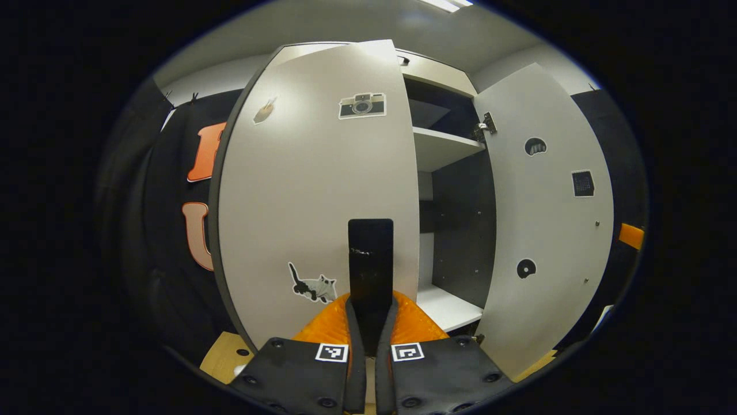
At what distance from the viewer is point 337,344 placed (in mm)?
66

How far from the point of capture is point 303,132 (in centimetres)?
17.8

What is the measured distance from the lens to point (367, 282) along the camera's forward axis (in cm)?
11.5

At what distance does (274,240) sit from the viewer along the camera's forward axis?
0.547ft

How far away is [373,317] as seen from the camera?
4.25 inches

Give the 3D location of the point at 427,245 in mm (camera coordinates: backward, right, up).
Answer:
(-538, 186, -127)

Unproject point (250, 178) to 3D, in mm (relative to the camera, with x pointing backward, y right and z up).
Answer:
(-171, -129, 38)

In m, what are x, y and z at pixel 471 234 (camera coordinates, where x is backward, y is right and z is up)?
(-0.407, 0.262, -0.074)

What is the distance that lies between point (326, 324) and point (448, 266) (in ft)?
1.595

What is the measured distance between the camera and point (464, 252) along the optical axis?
16.72 inches

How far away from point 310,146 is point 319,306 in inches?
7.59

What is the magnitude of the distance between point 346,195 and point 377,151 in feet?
0.193

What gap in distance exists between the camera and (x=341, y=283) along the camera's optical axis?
16.9 centimetres

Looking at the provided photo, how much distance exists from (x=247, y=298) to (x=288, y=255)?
9.2 cm

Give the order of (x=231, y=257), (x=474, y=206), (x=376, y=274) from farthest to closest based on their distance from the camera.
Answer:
(x=474, y=206), (x=231, y=257), (x=376, y=274)

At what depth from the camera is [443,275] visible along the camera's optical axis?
0.498 metres

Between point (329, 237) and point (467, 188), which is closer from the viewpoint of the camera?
point (329, 237)

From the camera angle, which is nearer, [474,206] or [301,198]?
[301,198]

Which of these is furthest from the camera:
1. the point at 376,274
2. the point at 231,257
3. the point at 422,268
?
the point at 422,268

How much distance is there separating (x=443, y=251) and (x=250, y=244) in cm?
50.2

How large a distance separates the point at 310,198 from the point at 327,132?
8.2 cm

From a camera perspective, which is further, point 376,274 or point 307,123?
point 307,123

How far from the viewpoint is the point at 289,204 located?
0.171 metres
